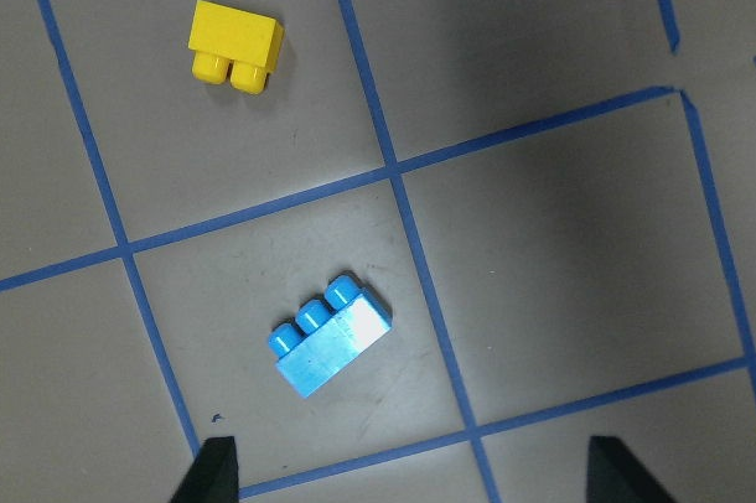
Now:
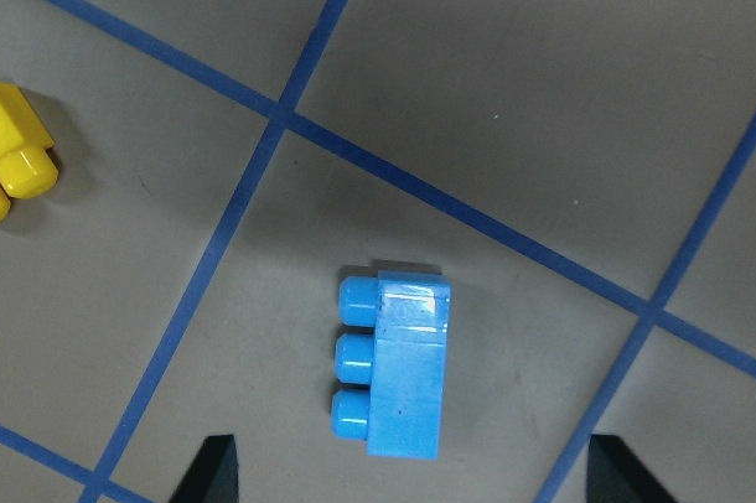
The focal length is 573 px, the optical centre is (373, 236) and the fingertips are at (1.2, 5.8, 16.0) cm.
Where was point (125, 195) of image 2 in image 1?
[282, 130]
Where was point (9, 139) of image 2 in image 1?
[258, 59]
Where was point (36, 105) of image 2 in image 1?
[283, 47]
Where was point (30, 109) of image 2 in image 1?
[276, 47]
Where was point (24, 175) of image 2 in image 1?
[246, 79]
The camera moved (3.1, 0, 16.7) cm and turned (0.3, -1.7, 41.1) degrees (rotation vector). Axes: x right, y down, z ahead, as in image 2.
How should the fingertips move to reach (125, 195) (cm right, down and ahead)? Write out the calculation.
Match in image 1: (282, 130)
Lens distortion: small
Corrected for the turn = (282, 130) rotated by (-0.3, 1.7, -41.1) degrees = (252, 213)
Parallax in x = 252 - 125 = 127 px
Pixels from centre = 252 - 373 = -121 px
Depth = (focal length · move right - pixels from centre · move ahead) / parallax = (573 · 3.1 - (-121) · 16.7) / 127 = (1776.3 - (-2020.7)) / 127 = 3797 / 127 = 29.9 cm
Right of the camera = (x - centre x) · depth / focal length = (125 - 373) · 29.9 / 573 = -12.9 cm
Down from the camera = (y - centre y) · depth / focal length = (195 - 236) · 29.9 / 573 = -2.1 cm
Offset = (right, down, depth) - fingertips = (-12.9, -2.1, 29.9) - (1.2, 5.8, 16.0) = (-14.1, -7.9, 13.9) cm
Is that point where the fingertips would close? no
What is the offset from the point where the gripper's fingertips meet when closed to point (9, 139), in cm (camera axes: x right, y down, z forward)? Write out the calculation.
Match in image 1: (258, 59)
Lens distortion: small
Corrected for the turn = (258, 59) rotated by (-0.3, 1.7, -41.1) degrees = (188, 176)
Parallax in x = 188 - 9 = 179 px
Pixels from centre = 188 - 373 = -185 px
Depth = (focal length · move right - pixels from centre · move ahead) / parallax = (573 · 3.1 - (-185) · 16.7) / 179 = (1776.3 - (-3089.5)) / 179 = 4865.8 / 179 = 27.2 cm
Right of the camera = (x - centre x) · depth / focal length = (9 - 373) · 27.2 / 573 = -17.3 cm
Down from the camera = (y - centre y) · depth / focal length = (139 - 236) · 27.2 / 573 = -4.6 cm
Offset = (right, down, depth) - fingertips = (-17.3, -4.6, 27.2) - (1.2, 5.8, 16.0) = (-18.5, -10.4, 11.2) cm
Is that point where the fingertips would close? no
